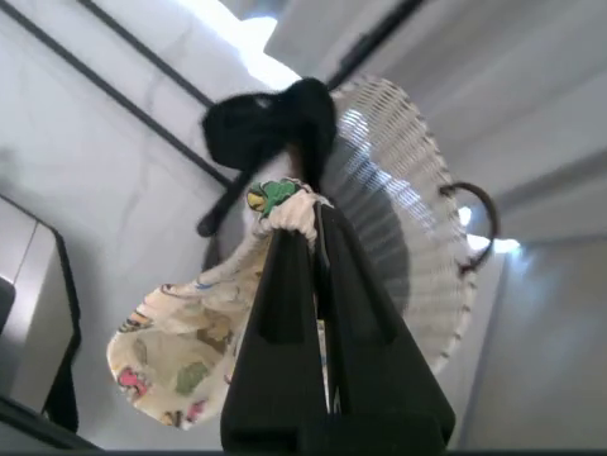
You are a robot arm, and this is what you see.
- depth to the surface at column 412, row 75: 0.99 meters
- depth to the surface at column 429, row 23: 0.87 meters
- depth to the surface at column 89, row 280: 0.81 meters
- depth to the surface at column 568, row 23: 0.77 meters
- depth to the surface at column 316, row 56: 1.05 meters
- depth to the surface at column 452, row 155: 1.08 meters
